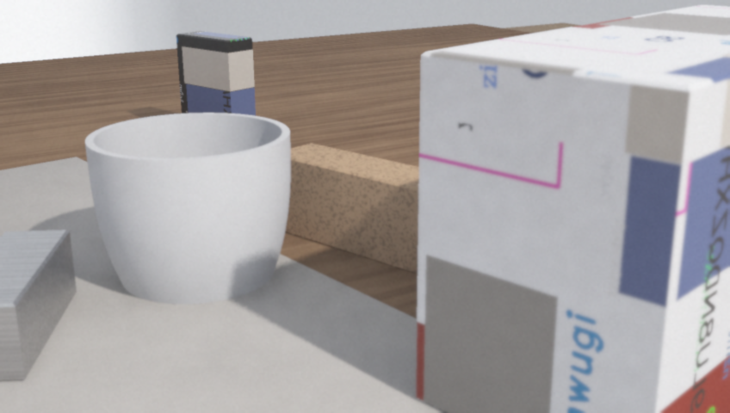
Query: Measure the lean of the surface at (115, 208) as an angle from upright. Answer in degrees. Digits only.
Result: 4
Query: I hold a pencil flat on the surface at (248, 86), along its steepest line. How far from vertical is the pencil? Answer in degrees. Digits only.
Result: 0
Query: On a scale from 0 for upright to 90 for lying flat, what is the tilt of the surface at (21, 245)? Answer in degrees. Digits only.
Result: 90
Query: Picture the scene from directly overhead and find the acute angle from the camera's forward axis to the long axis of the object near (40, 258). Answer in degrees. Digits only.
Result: 4
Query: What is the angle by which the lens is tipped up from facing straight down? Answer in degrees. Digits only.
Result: 72
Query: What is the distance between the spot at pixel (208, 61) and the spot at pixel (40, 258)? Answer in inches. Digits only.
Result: 9.0
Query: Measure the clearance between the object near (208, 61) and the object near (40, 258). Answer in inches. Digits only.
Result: 7.6
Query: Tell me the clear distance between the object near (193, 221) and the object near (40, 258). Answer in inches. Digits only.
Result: 0.4
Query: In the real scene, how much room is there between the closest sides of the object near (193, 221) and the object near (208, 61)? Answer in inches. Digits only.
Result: 5.5
